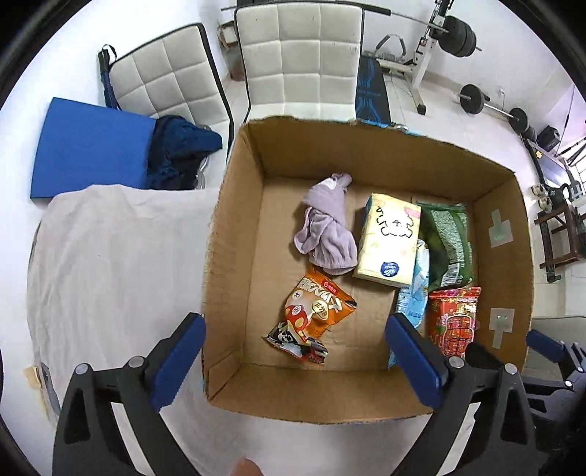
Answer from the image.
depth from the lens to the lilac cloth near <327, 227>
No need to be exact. 217mm
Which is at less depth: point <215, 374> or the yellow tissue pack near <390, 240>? Point <215, 374>
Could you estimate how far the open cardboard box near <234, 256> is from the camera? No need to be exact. 204mm
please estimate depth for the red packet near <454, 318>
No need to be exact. 204mm
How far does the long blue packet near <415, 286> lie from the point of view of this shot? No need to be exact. 223mm
